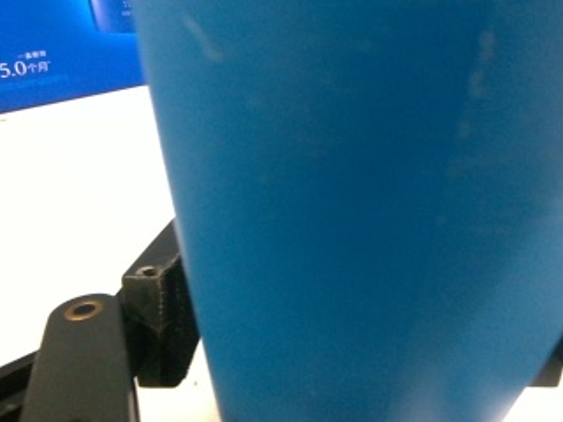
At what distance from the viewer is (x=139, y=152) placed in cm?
25.3

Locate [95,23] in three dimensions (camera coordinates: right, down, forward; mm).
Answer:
(-142, -144, 297)

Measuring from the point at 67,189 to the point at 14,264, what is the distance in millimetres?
58

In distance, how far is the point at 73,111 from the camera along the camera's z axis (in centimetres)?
30.1

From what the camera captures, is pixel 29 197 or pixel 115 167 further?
pixel 115 167

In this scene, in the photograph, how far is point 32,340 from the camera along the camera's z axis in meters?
0.15

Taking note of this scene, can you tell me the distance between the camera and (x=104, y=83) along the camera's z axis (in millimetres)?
325

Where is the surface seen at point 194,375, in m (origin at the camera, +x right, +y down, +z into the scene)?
(-0.030, 0.057, 0.134)

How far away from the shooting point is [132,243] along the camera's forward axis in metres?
0.19

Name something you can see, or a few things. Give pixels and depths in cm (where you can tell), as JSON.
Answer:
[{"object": "carton", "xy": [37, 53], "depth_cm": 28.9}, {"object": "bottle", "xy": [400, 176]}]

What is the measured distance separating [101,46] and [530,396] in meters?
0.35

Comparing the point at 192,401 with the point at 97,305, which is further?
the point at 192,401

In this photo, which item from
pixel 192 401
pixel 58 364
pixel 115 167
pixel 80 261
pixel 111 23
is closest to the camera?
pixel 58 364

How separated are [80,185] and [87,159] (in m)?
0.03

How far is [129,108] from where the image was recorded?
0.31 meters

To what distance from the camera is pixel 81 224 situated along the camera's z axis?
0.647 ft

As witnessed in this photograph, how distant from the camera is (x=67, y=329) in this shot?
0.217 ft

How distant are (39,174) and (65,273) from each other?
3.62 inches
